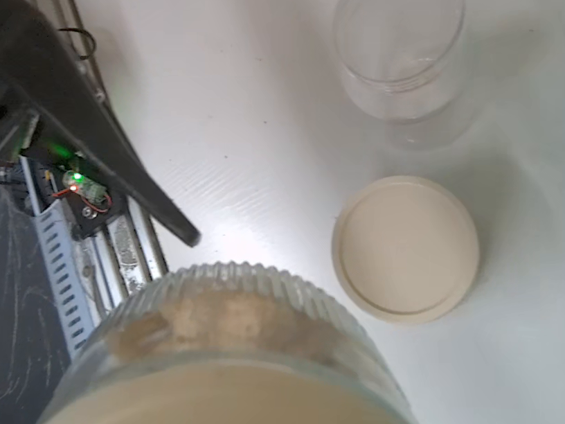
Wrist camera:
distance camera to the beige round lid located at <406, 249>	27.5 centimeters
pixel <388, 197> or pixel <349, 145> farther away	Pixel <349, 145>
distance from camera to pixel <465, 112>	34.2 centimeters
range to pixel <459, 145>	34.0 centimeters
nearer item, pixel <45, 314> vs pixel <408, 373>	Pixel <408, 373>
